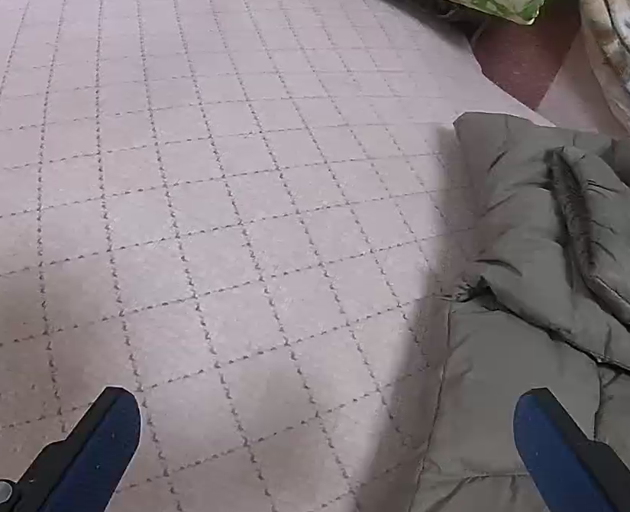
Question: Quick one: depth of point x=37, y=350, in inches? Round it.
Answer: Maybe 7 in.

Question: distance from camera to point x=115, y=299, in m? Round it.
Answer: Looks like 0.19 m.

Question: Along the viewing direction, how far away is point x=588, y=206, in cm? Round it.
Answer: The depth is 24 cm.

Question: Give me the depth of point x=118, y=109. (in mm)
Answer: I'd say 267 mm.

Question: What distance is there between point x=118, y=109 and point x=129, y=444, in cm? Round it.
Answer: Straight line: 23 cm.

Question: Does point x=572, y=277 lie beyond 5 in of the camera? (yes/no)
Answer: Yes

